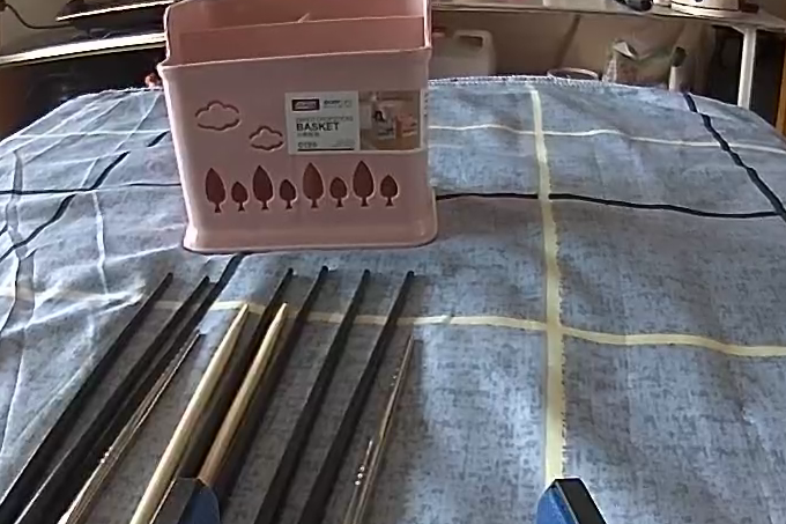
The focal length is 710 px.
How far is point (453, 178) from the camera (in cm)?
47.2
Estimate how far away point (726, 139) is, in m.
0.549
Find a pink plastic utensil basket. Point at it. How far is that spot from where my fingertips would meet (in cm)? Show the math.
Where the fingertips would meet: at (378, 514), depth ≈ 12.9 cm
Pink plastic utensil basket: at (296, 96), depth ≈ 35.8 cm
Ahead = object depth − fingertip depth = 35.8 − 12.9 = 22.9 cm
Right of the fingertips ≈ -4.1 cm
Down from the fingertips ≈ -15.2 cm
Total distance = √(ahead² + right² + down²) = √(22.9² + (-4.1)² + (-15.2)²) = 27.8 cm
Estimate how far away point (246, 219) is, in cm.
39.7
